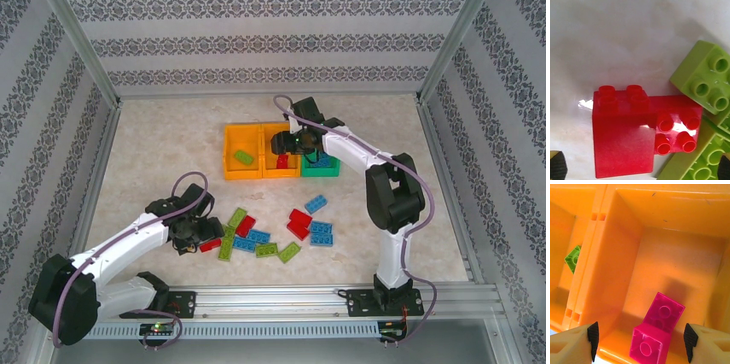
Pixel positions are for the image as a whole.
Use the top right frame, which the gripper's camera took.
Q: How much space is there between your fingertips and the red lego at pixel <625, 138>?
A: Close to 14 mm.
